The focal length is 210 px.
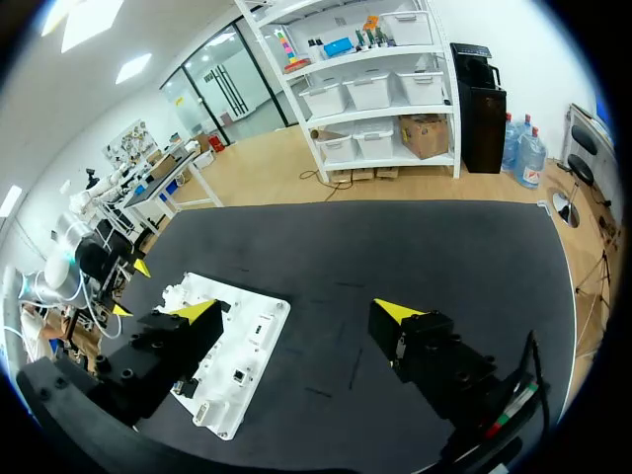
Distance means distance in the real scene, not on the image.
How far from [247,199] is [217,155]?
89.05 inches

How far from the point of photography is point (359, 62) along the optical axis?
1.193 meters

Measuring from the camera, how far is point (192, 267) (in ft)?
1.531

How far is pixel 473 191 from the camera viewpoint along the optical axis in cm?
105.3

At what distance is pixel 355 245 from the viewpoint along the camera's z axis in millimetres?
336

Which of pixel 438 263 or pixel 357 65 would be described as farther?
pixel 357 65

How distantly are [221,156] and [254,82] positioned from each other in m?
1.480

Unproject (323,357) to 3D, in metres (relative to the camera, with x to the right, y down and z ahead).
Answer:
(0.024, 0.163, 0.234)

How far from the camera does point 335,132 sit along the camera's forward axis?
4.809 feet

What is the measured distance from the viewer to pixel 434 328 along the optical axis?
0.062 m

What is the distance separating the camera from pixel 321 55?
38.60 inches

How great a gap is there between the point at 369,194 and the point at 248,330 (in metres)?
1.332

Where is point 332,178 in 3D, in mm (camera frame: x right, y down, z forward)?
(226, -445, 1698)

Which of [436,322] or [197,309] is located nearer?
[436,322]

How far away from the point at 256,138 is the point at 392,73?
9.074ft

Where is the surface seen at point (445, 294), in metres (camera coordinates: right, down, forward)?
(0.185, 0.083, 0.221)

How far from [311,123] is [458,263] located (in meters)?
1.394

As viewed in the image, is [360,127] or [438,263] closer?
[438,263]

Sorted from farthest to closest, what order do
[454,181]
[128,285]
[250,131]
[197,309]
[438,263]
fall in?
1. [250,131]
2. [454,181]
3. [128,285]
4. [438,263]
5. [197,309]

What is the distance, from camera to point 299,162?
6.886 feet

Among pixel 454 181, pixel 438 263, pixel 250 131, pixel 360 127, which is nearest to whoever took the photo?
pixel 438 263

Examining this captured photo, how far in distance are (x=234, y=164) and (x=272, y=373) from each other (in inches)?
118.48

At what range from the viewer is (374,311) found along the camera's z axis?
10.1 cm
